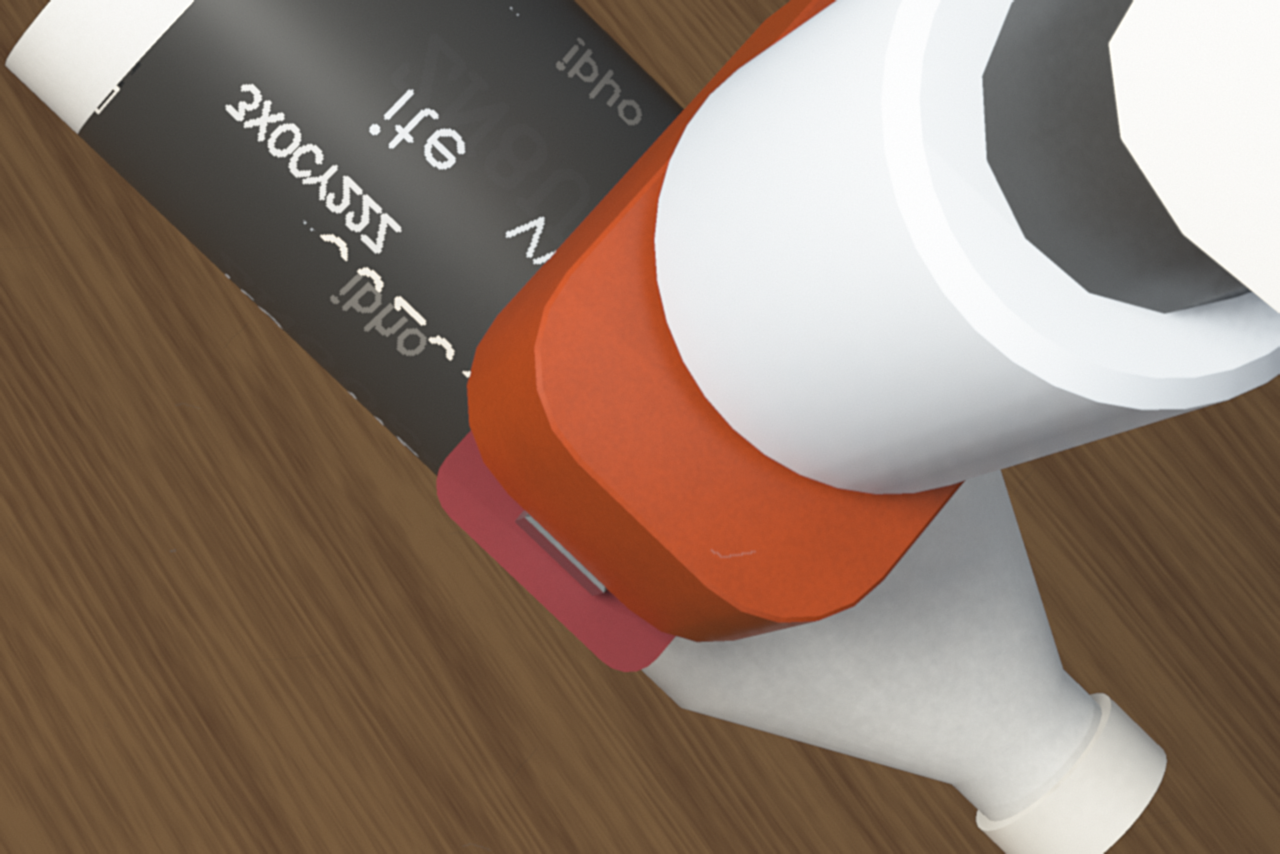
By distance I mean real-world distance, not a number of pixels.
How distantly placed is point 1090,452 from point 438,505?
12.23 inches

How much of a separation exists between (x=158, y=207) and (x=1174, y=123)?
0.239 meters

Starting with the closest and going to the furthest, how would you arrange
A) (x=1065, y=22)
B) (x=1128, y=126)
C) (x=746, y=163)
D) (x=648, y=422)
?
1. (x=1128, y=126)
2. (x=1065, y=22)
3. (x=746, y=163)
4. (x=648, y=422)

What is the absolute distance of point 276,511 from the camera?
150.3 centimetres

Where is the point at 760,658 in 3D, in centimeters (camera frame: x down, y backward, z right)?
(3.5, -48.2, 1.8)

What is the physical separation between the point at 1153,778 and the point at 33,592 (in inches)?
40.93

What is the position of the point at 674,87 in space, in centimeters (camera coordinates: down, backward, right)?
(-17.5, -163.5, 1.8)

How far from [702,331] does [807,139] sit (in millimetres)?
44

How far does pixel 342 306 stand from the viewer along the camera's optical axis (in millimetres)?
475

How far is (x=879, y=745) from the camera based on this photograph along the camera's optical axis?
19.72 inches

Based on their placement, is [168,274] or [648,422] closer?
[648,422]

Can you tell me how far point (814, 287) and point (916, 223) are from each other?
0.028 meters

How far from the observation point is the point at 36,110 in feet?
5.365

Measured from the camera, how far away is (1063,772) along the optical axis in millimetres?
505

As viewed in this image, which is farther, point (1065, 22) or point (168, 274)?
point (168, 274)

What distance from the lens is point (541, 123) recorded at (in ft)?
1.538

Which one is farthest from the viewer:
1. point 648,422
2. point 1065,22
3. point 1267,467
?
point 1267,467

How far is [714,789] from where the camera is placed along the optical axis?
142.1 cm

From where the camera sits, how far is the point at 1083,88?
0.320 meters

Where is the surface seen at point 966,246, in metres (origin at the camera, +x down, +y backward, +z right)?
(-0.019, -0.339, 0.035)

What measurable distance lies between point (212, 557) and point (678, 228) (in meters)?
1.112

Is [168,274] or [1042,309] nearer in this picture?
[1042,309]

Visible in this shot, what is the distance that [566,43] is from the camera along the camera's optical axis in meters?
0.478
